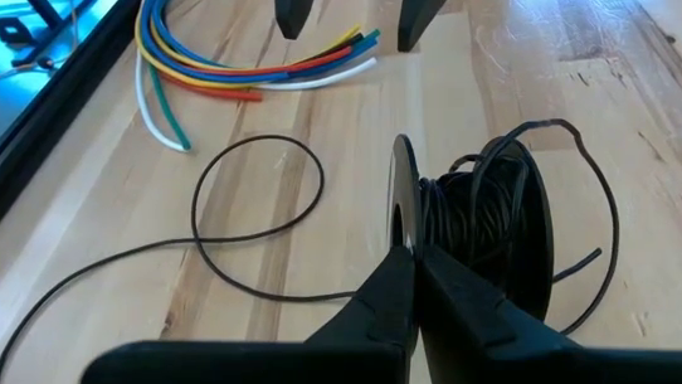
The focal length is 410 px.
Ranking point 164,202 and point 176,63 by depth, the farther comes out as point 176,63.
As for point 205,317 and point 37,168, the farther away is point 37,168.
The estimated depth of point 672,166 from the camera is 201 millimetres.
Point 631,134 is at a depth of 220 millimetres.
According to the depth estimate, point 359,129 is 264 millimetres from the camera.
